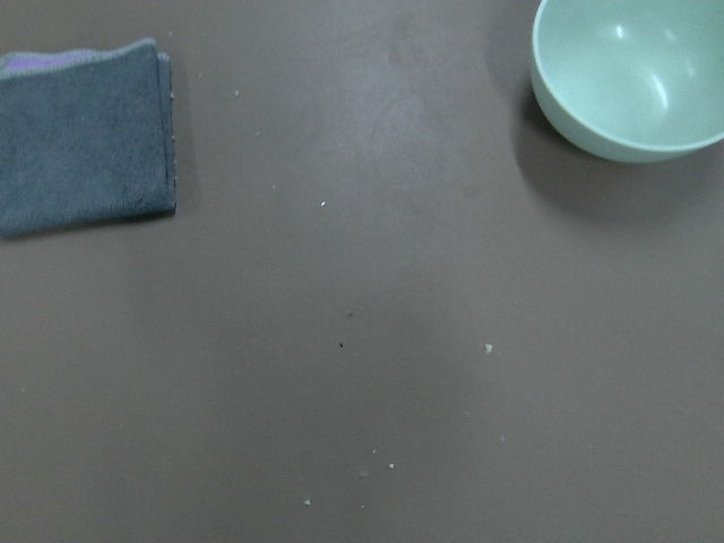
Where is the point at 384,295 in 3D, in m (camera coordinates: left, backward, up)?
(-0.013, -0.325, -0.016)

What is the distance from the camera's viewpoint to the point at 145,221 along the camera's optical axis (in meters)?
0.339

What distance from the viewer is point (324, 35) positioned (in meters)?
0.368

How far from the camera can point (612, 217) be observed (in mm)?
334

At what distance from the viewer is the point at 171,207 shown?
337mm

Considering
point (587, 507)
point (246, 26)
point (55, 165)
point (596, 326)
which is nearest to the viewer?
point (587, 507)

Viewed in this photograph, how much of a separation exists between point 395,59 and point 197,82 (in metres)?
0.138

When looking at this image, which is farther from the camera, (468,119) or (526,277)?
(468,119)

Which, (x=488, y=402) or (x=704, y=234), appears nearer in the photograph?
(x=488, y=402)

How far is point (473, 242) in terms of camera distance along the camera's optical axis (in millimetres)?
332

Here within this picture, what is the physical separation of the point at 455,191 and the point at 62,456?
11.33 inches

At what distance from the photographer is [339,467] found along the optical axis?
0.303 meters

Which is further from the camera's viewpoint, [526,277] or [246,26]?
[246,26]

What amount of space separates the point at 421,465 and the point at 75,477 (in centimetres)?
20.2

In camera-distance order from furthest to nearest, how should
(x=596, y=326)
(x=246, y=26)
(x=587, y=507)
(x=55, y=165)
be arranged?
(x=246, y=26)
(x=55, y=165)
(x=596, y=326)
(x=587, y=507)

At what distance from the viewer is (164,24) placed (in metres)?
0.372

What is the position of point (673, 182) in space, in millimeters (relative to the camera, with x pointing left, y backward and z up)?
(-201, -338, 56)

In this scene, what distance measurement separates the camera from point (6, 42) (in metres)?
0.372

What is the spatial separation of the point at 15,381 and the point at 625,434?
365mm

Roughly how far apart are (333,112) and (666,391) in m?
0.272

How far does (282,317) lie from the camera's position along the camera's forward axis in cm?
32.3

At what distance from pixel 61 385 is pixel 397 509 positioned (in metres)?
0.214

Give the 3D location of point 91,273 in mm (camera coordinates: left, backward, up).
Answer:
(173, -332, -2)
